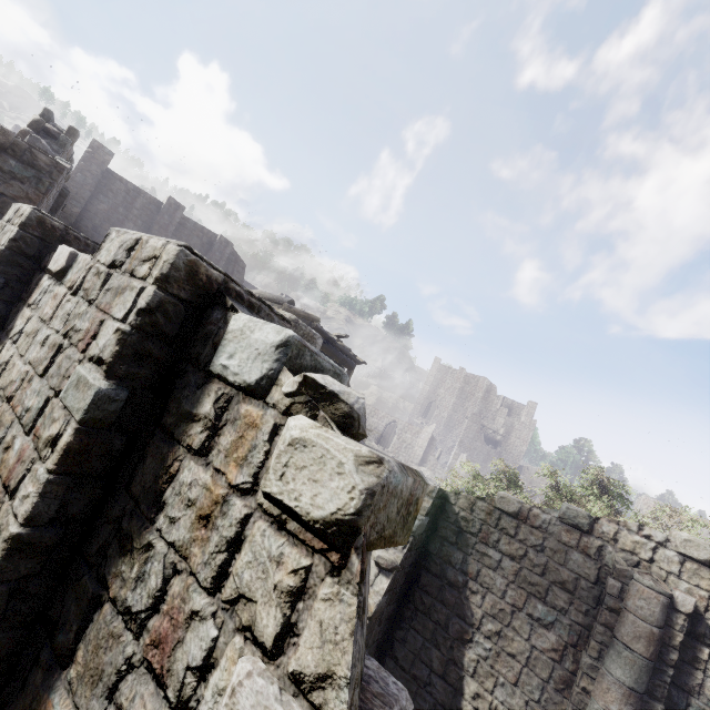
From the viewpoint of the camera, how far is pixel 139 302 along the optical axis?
2.41 metres

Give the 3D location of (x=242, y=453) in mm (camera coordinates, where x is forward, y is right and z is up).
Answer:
(2033, -645, -562)

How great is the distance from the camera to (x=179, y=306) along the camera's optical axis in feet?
8.34

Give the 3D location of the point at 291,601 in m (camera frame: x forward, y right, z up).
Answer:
(1.59, -0.29, -1.11)

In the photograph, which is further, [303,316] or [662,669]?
[303,316]

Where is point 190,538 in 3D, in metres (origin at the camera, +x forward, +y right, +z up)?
(1.99, -0.92, -1.03)

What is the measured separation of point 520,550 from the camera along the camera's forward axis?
8930 millimetres

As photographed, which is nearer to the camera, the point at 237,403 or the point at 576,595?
the point at 237,403

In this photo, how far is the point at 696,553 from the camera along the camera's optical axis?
24.5 ft

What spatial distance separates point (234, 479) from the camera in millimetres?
1991

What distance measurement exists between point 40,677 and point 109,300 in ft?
7.91

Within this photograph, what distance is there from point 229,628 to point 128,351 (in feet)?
5.69

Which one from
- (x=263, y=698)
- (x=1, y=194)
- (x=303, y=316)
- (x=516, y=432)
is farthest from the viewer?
(x=516, y=432)

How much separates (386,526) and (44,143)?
432 inches

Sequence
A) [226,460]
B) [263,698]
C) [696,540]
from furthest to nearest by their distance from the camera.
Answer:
1. [696,540]
2. [226,460]
3. [263,698]

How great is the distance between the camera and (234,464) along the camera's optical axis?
6.66 ft

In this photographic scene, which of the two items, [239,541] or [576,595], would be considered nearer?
[239,541]

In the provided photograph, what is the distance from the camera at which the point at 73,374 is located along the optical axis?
7.99 ft

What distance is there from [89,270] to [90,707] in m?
2.97

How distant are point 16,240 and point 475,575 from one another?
1148cm

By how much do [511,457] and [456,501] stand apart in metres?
59.1

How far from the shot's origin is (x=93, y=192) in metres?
23.2

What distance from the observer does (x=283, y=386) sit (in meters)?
2.06
